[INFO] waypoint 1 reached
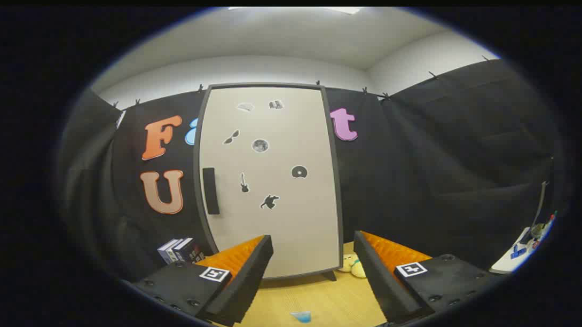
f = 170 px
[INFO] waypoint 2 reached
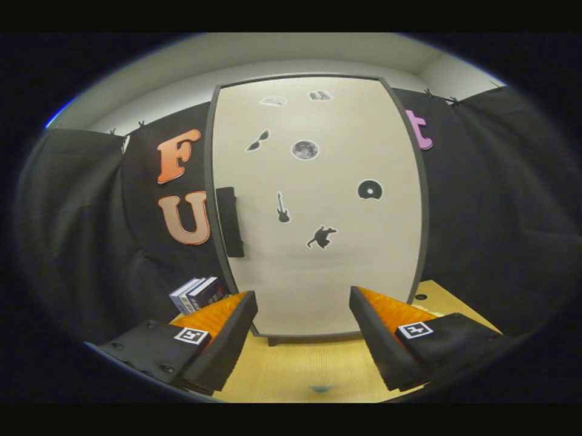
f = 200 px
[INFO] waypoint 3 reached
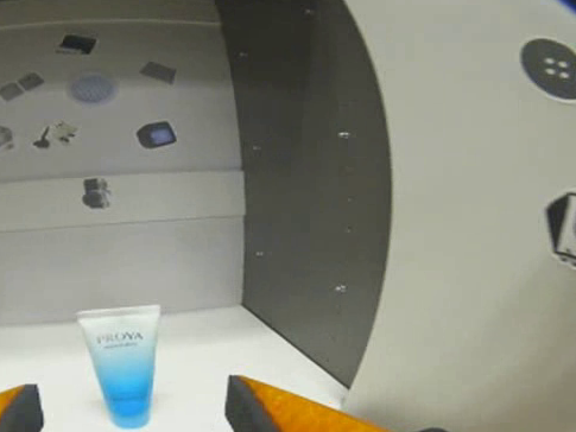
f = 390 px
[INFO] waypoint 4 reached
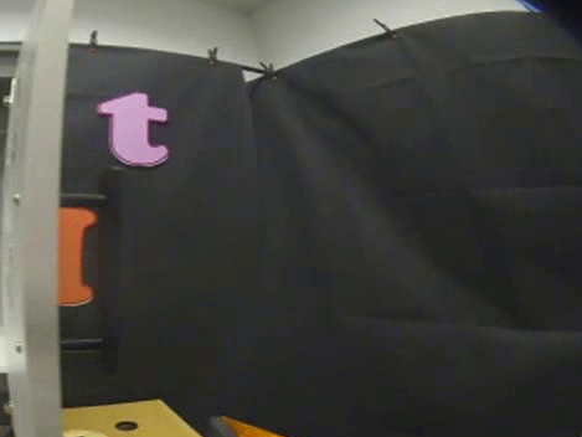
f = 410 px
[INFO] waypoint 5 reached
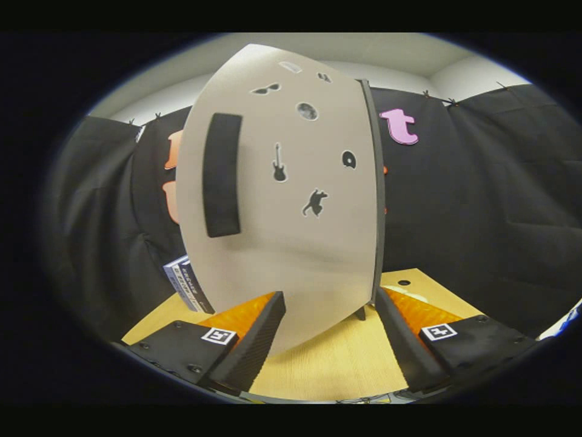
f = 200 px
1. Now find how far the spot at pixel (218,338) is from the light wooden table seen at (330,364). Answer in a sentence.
The straight-line distance between the light wooden table seen at (330,364) and the spot at pixel (218,338) is 44.2 centimeters.
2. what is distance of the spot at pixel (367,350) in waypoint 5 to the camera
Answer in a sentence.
The depth at the spot at pixel (367,350) in waypoint 5 is 36.9 centimeters.
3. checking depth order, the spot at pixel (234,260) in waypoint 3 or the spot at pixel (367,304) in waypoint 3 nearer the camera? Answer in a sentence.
From the camera's viewpoint, the closer of the spot at pixel (234,260) in waypoint 3 and the spot at pixel (367,304) in waypoint 3 is the spot at pixel (367,304) in waypoint 3.
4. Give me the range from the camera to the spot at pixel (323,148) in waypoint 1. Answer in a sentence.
The spot at pixel (323,148) in waypoint 1 is at a depth of 47.2 centimeters.
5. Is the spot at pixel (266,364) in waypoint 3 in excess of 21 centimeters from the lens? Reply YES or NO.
YES
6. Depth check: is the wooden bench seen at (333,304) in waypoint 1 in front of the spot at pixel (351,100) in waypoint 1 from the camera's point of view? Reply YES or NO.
YES
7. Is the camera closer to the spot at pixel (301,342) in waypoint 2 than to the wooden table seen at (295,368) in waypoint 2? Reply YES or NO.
NO
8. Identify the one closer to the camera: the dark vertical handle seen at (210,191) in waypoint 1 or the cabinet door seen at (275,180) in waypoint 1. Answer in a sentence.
The nearer to the camera, of the dark vertical handle seen at (210,191) in waypoint 1 and the cabinet door seen at (275,180) in waypoint 1, is the dark vertical handle.
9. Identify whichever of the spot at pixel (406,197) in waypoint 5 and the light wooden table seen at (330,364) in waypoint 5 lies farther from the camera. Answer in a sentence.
Comparing the light wooden table seen at (330,364) in waypoint 5 and the spot at pixel (406,197) in waypoint 5, the more distant object is the spot at pixel (406,197) in waypoint 5.
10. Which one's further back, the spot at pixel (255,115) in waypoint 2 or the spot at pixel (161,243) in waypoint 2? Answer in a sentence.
Between the spot at pixel (161,243) in waypoint 2 and the spot at pixel (255,115) in waypoint 2, the one that lies farther from the camera is the spot at pixel (161,243) in waypoint 2.
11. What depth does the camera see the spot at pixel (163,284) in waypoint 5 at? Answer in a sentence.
The distance from the camera to the spot at pixel (163,284) in waypoint 5 comes out to 96.9 centimeters.
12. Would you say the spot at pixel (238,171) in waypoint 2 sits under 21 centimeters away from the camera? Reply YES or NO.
NO
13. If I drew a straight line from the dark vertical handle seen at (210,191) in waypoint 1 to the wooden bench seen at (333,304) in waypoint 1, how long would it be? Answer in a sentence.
Going straight from the dark vertical handle seen at (210,191) in waypoint 1 to the wooden bench seen at (333,304) in waypoint 1 covers 54.9 centimeters.
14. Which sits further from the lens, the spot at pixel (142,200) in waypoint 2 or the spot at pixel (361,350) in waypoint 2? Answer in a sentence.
In terms of distance to the camera, between the spot at pixel (361,350) in waypoint 2 and the spot at pixel (142,200) in waypoint 2 the larger belongs to the spot at pixel (142,200) in waypoint 2.
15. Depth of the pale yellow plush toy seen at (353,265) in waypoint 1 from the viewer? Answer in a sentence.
The distance between the lens and the pale yellow plush toy seen at (353,265) in waypoint 1 is 53.5 centimeters.
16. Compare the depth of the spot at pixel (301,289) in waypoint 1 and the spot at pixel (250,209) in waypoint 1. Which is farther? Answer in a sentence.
Between the spot at pixel (301,289) in waypoint 1 and the spot at pixel (250,209) in waypoint 1, the one lying at greater depth is the spot at pixel (301,289) in waypoint 1.
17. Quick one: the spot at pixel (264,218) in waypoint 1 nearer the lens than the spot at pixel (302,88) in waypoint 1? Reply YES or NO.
YES
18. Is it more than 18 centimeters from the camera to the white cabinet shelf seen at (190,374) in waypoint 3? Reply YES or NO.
YES
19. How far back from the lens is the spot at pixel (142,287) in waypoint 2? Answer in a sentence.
The distance from the camera to the spot at pixel (142,287) in waypoint 2 comes out to 81.1 centimeters.
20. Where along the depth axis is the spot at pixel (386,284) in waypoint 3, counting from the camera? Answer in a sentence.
The camera sees the spot at pixel (386,284) in waypoint 3 at a depth of 27.0 centimeters.
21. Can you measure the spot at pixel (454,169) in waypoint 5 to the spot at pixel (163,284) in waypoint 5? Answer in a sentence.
Measured point to point, the spot at pixel (454,169) in waypoint 5 and the spot at pixel (163,284) in waypoint 5 are 183.1 centimeters apart.
